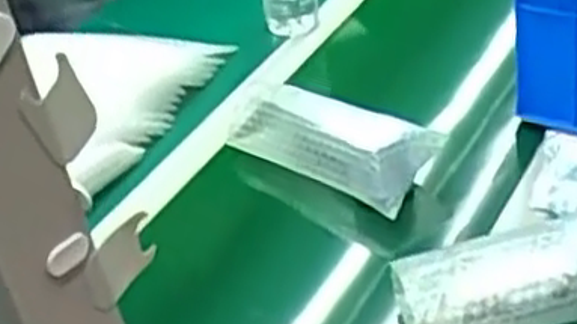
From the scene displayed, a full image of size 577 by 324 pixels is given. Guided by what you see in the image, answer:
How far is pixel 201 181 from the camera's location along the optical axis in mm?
1043

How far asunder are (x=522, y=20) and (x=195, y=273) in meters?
0.50

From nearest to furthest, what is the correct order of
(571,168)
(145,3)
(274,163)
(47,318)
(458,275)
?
(47,318), (458,275), (571,168), (274,163), (145,3)

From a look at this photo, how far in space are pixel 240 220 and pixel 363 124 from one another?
234mm

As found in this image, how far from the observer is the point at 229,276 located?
1.15 meters

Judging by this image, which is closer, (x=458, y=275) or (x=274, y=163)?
(x=458, y=275)

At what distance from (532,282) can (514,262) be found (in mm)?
21

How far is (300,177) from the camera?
3.085 feet

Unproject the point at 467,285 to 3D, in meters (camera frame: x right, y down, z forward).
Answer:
(0.137, 0.095, 0.737)

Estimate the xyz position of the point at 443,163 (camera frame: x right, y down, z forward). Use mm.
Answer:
(145, 1, 902)

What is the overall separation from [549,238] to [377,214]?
0.20 m

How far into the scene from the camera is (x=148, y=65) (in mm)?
1107

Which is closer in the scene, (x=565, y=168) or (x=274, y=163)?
(x=565, y=168)

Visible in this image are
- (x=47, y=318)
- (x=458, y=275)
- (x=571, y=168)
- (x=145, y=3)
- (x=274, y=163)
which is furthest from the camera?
(x=145, y=3)

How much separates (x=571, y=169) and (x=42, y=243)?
2.094 ft

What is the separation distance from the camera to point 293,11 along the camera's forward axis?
1.14m

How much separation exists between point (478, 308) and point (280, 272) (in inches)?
18.01

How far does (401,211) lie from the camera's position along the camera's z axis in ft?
2.95

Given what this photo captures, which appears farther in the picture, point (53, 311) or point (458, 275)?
point (458, 275)

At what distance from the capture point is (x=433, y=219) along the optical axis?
91.9cm

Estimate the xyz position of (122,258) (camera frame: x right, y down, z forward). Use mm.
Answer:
(-58, 34, 346)

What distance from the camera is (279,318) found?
1.19 m

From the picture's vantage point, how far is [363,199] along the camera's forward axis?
0.88 meters
